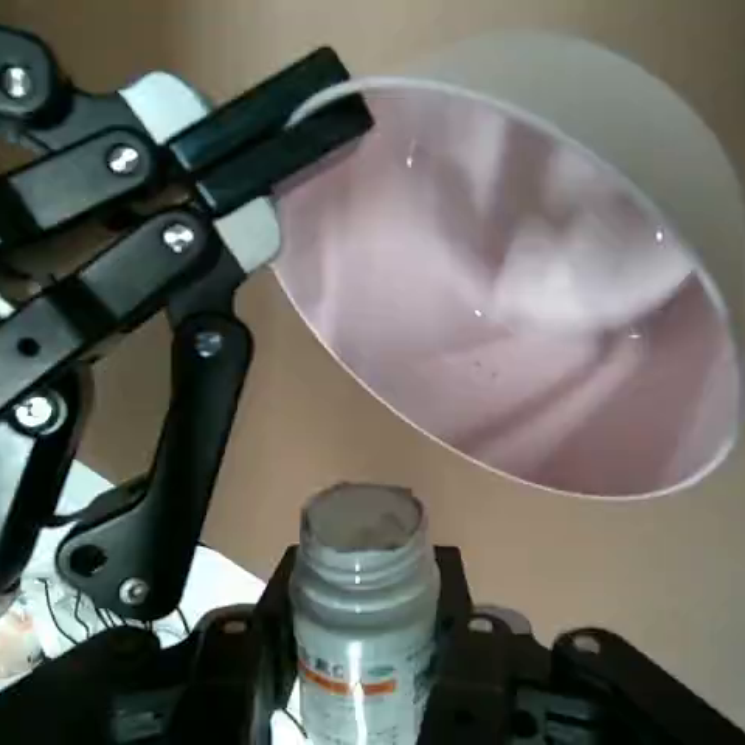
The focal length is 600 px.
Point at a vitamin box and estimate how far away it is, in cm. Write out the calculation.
Pixel: (356, 578)
Endpoints: (292, 613), (436, 613)
Span in pixels = 436 − 292 = 144 px
Real span ≈ 2.9 cm
Distance from the camera = focal length × real span / span in pixels = 600 × 2.9 / 144 = 12.1 cm
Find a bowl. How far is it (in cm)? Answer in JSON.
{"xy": [530, 311], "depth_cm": 20.5}
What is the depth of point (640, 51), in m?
0.310
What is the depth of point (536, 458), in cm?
18.6
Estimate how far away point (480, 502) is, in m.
0.472
